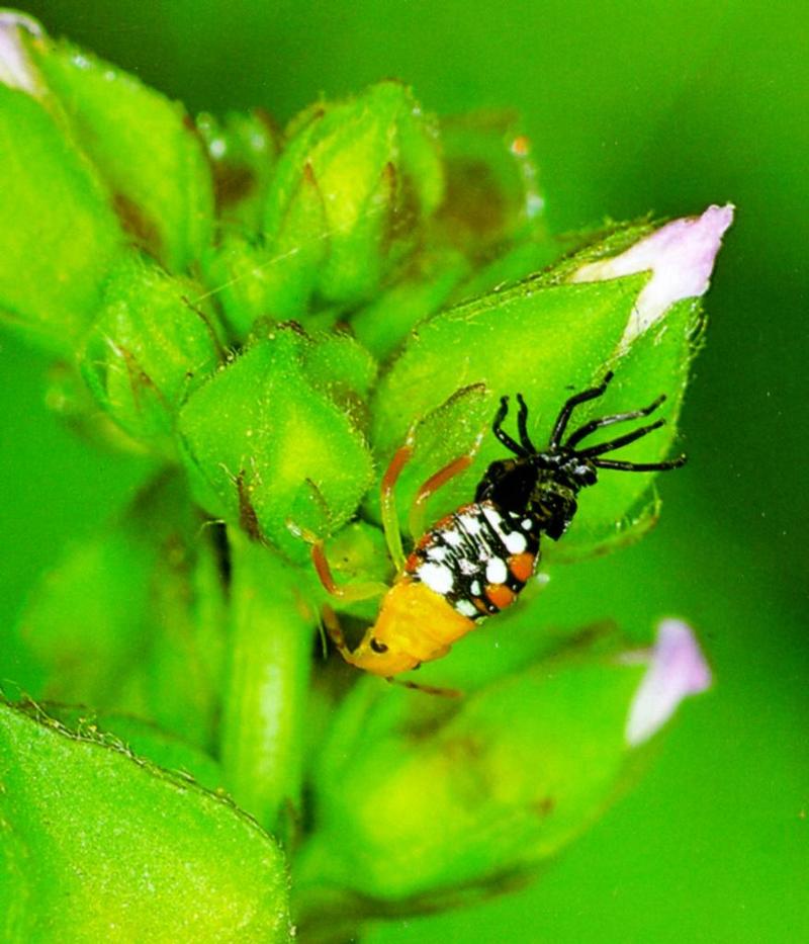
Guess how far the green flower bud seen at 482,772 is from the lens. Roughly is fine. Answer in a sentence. The distance from the camera to the green flower bud seen at 482,772 is 51 mm.
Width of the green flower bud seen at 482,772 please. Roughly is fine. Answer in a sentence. The width of the green flower bud seen at 482,772 is 5 mm.
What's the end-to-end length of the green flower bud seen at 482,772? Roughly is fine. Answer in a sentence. Along its longest axis, the green flower bud seen at 482,772 measures 11 mm.
